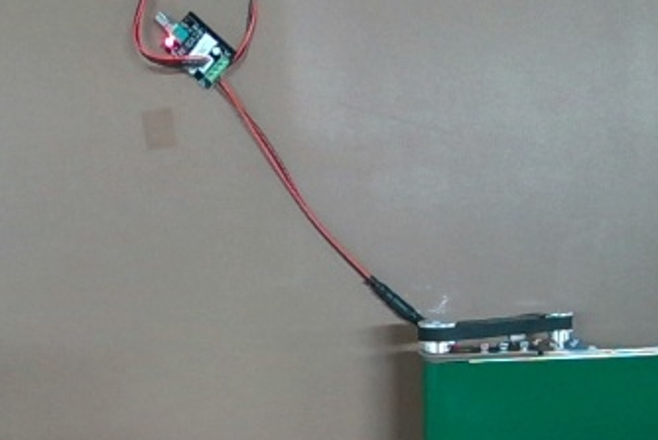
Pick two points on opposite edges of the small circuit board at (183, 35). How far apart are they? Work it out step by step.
Physical size ≈ 6.2 cm
Endpoints: (163, 15), (222, 73)
Size in the image = √((222 - 163)² + (73 - 15)²) = 83 px
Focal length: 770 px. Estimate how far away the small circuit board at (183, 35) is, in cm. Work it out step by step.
Distance from the camera = focal length × physical size / size in the image = 770 × 6.2 / 83 = 57.5 cm
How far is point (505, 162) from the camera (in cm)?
59.0
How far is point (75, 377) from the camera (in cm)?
61.1
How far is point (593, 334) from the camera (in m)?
0.607
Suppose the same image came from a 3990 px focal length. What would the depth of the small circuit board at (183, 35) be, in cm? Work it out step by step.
Distance from the camera = focal length × physical size / size in the image = 3990 × 6.2 / 83 = 298.0 cm
